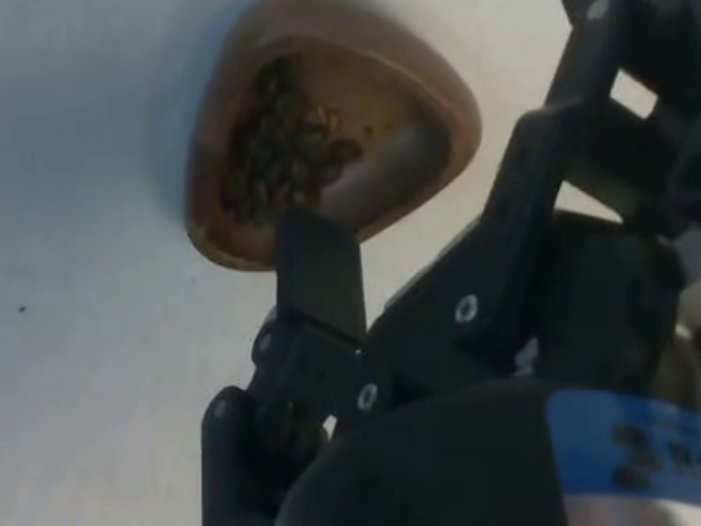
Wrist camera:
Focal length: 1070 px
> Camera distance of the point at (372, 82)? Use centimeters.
30 cm
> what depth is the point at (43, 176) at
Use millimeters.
322 mm
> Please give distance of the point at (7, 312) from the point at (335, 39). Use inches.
6 in
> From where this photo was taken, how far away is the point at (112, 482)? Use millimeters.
432 mm
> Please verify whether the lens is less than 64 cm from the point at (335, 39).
Yes
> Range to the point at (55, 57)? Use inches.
12 in
